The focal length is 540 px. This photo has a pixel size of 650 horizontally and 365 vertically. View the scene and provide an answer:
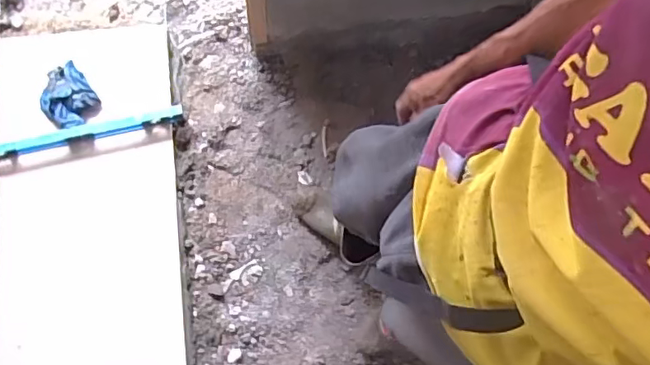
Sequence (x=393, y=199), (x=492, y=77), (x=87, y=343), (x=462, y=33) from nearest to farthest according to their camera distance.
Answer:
(x=492, y=77), (x=393, y=199), (x=87, y=343), (x=462, y=33)

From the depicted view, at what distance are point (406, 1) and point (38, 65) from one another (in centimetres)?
107.9

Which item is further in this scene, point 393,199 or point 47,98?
point 47,98

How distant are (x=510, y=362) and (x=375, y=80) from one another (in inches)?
51.86

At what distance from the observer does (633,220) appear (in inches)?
11.39

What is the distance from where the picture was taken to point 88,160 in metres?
1.495

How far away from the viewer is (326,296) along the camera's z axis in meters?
1.513

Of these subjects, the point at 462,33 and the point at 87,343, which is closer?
the point at 87,343

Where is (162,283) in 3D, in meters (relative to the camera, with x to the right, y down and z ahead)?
(-0.452, 0.283, 1.481)

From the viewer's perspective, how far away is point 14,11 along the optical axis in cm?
160.9

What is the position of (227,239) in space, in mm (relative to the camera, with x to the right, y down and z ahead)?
(-280, 162, 1530)

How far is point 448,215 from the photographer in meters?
0.545

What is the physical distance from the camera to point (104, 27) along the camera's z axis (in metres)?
1.622

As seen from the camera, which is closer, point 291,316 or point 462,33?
point 291,316

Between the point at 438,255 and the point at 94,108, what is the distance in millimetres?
1265

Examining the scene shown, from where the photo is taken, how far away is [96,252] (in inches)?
58.63

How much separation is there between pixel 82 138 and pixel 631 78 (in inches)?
57.64

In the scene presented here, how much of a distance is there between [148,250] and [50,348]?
36.7 centimetres

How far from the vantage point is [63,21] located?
5.275 feet

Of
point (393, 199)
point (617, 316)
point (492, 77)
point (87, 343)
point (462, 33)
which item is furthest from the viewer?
point (462, 33)

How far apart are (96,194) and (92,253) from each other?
0.167 meters

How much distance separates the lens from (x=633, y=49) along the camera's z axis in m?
0.281

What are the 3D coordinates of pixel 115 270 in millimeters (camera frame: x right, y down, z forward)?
(-590, 249, 1485)
